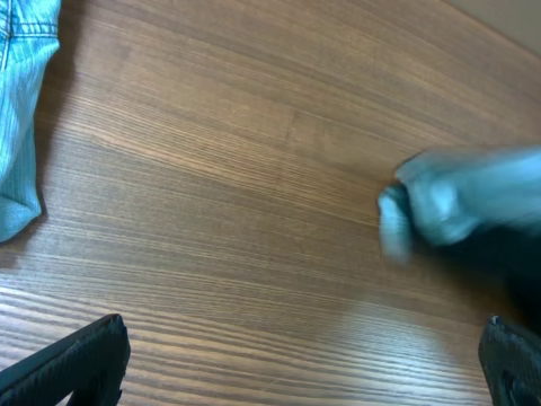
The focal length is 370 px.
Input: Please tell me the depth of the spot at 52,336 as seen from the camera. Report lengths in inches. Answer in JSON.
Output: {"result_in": 10.6}
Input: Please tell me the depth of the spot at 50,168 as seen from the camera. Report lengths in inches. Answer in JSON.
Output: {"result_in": 11.7}
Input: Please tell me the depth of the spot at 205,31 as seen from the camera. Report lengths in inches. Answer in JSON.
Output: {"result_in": 14.8}
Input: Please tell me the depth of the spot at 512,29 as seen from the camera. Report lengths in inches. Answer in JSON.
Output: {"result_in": 21.2}
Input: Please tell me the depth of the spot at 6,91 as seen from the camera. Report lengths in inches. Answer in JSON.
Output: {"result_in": 10.2}
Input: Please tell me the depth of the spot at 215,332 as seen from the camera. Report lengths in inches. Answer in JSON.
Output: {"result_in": 11.8}
